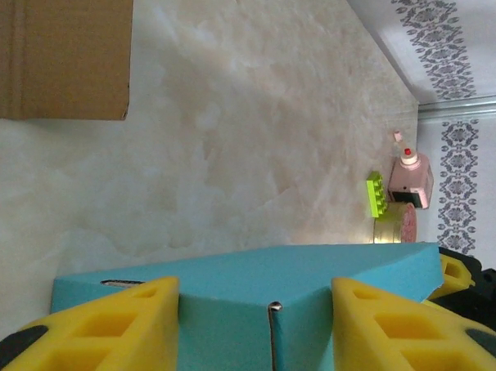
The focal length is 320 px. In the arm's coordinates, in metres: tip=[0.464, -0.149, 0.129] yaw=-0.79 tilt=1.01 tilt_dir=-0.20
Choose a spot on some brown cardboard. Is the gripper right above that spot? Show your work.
Brown cardboard: pixel (63, 37)
Going straight down, the gripper lands at: (254, 294)
Gap right in the picture ≈ -0.017 m
Gap up in the picture ≈ 0.096 m
Picture right, in the arm's axes = (cos(yaw), sin(yaw)) = (cos(-0.79), sin(-0.79)) = (0.704, -0.710)
Picture up, in the arm's axes = (-sin(yaw), cos(yaw)) = (0.710, 0.704)
Move = gap right × picture right + gap up × picture up = -0.017 × (0.704, -0.710) + 0.096 × (0.710, 0.704) = (0.056, 0.080) m
Goal = tip + move = (0.464, -0.149) + (0.056, 0.080) = (0.520, -0.069) m
Distance to move = √(0.056² + 0.080²) = 0.098 m
Lined up (within 0.02 m)? 0.098 ≥ 0.02, so no
